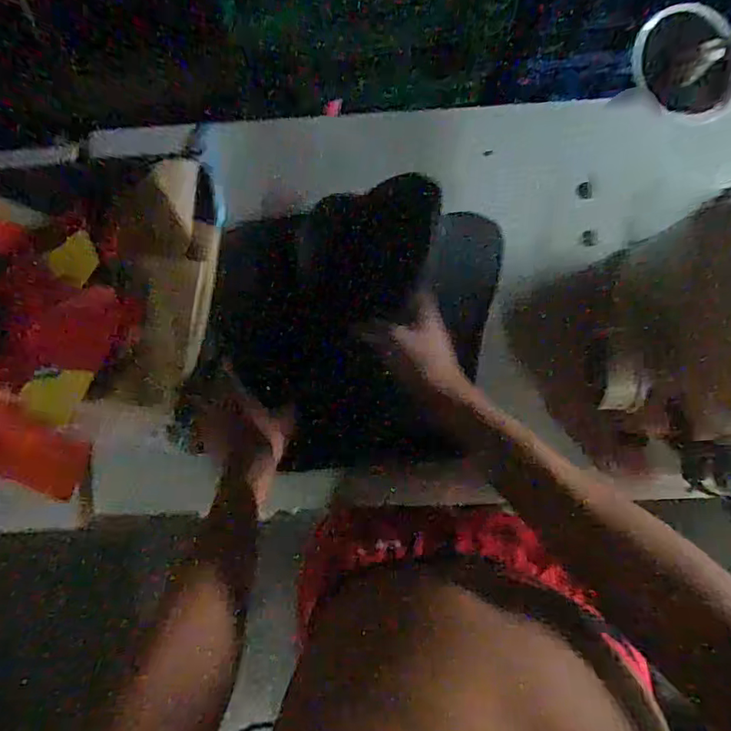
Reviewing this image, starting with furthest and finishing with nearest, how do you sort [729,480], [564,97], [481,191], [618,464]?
[481,191], [564,97], [618,464], [729,480]

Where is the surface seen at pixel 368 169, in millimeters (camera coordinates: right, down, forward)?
(5, -274, 754)

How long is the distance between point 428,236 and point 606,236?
0.840ft

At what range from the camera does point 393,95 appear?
0.729 meters

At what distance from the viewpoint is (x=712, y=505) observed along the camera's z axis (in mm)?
542

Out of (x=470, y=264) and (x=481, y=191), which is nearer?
(x=470, y=264)

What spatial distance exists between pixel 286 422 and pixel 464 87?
1.637 ft

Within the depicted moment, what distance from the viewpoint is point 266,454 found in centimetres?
58.5

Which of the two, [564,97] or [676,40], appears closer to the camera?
[676,40]

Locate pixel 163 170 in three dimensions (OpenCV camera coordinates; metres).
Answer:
(-0.239, -0.232, 0.639)

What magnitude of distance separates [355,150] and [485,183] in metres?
0.188

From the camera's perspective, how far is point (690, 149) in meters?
0.655

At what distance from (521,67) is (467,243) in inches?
9.69

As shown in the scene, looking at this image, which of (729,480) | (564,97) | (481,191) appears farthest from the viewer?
(481,191)

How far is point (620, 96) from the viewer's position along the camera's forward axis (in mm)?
658

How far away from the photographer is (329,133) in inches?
28.95

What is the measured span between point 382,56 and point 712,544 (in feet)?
2.255

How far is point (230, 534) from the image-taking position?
51.5cm

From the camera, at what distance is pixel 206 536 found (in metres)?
0.510

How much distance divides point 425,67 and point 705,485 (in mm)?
601

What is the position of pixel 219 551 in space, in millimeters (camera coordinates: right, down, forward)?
(-135, 172, 498)

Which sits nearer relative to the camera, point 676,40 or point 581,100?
point 676,40

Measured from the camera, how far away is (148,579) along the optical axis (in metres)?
0.467
